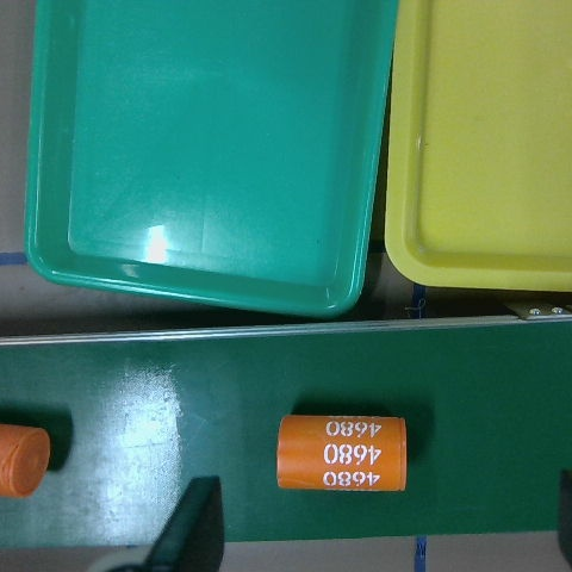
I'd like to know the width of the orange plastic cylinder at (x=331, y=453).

4.4 centimetres.

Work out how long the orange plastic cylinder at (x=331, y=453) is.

8.0 centimetres.

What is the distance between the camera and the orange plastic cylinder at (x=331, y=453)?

34.4 centimetres.

